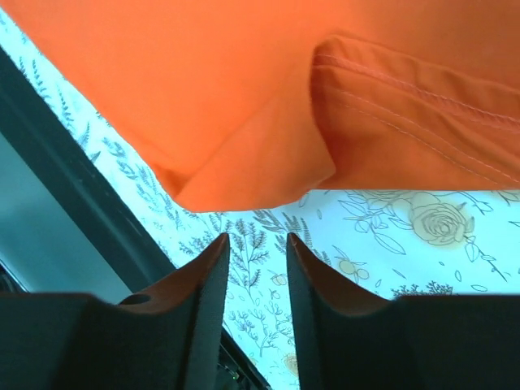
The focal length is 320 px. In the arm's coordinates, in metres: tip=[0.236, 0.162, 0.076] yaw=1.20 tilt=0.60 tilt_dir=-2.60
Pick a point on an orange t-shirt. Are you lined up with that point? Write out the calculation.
Orange t-shirt: pixel (253, 103)
Where the gripper would land if lowered vertically: (295, 198)
Gap right in the picture ≈ -0.038 m
Gap up in the picture ≈ 0.045 m
Picture right, in the arm's axes = (cos(yaw), sin(yaw)) = (cos(1.20), sin(1.20)) = (0.362, 0.932)
Picture up, in the arm's axes = (-sin(yaw), cos(yaw)) = (-0.932, 0.362)
Move = gap right · picture right + gap up · picture up = -0.038 · (0.362, 0.932) + 0.045 · (-0.932, 0.362) = (-0.056, -0.019) m
Target = tip + move = (0.236, 0.162) + (-0.056, -0.019) = (0.180, 0.143) m
Length of the move = √((-0.056)² + (-0.019)²) = 0.059 m
Lined up (within 0.02 m)? 0.059 ≥ 0.02, so no
